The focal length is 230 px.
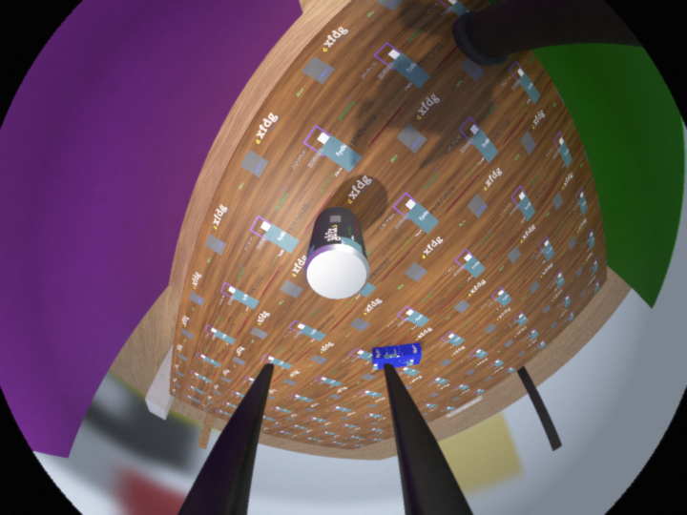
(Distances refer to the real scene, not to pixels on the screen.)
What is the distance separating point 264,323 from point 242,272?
0.126 m

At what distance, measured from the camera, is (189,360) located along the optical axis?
521 millimetres

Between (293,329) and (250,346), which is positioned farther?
(250,346)

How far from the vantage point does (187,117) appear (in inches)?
18.90

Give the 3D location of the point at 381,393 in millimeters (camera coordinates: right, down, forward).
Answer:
(113, 409, 595)

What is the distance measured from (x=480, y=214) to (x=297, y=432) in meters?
1.102

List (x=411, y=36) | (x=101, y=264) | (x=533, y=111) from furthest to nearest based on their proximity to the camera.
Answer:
(x=101, y=264) → (x=533, y=111) → (x=411, y=36)

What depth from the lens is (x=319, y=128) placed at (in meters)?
0.256

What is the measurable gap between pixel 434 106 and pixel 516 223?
25.2cm

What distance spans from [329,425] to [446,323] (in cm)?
68.9

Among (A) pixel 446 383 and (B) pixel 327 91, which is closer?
(B) pixel 327 91

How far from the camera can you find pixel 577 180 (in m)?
0.272

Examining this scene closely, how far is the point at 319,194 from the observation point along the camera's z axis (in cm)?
30.1

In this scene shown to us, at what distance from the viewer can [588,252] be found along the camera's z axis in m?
0.362

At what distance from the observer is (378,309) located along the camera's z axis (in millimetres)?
411

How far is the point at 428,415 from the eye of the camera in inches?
29.61

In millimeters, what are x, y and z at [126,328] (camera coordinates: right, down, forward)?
(-1021, 334, 687)

